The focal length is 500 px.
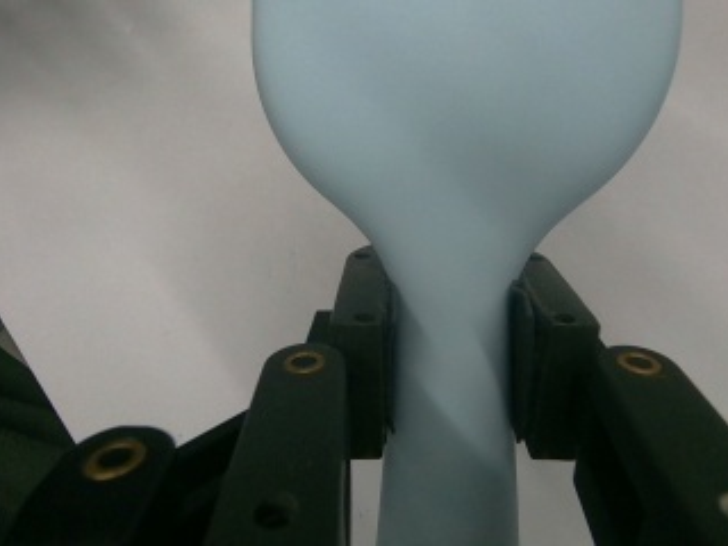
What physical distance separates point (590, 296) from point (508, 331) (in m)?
0.101

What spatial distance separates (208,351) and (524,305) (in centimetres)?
13.4

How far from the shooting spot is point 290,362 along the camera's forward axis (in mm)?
71

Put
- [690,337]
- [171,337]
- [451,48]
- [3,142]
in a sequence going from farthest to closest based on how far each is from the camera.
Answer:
[3,142] > [171,337] > [690,337] > [451,48]

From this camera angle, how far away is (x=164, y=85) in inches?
9.01

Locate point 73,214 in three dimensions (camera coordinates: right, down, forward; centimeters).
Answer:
(-11.8, -2.4, 21.1)

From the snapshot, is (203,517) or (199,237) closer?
(203,517)

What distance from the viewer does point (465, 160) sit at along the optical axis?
0.231 ft

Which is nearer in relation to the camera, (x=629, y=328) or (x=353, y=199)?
(x=353, y=199)

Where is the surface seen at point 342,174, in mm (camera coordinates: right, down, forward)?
(-3, -15, 74)

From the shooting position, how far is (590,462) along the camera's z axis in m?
0.069

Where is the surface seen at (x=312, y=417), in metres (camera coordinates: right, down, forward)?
(-0.006, 0.017, 0.060)

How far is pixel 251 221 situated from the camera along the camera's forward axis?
19.8cm

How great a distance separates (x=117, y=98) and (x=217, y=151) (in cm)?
5.9

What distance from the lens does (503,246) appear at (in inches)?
3.09

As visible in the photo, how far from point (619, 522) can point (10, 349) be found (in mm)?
334

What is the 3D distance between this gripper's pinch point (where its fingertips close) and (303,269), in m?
0.087

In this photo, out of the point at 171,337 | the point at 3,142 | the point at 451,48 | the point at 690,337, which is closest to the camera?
the point at 451,48

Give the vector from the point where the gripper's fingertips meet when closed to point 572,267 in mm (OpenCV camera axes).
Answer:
(57, -9, 62)

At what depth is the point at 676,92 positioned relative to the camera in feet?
0.633

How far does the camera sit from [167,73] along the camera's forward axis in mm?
231

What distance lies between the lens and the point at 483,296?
81 mm

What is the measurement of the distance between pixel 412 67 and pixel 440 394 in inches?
2.00

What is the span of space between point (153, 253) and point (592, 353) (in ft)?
0.571

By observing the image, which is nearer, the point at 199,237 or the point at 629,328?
the point at 629,328

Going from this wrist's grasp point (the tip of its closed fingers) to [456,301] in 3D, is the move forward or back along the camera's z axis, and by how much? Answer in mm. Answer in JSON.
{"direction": "back", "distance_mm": 31}

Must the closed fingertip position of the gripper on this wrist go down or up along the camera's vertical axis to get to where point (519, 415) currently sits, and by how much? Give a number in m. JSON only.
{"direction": "down", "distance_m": 0.017}
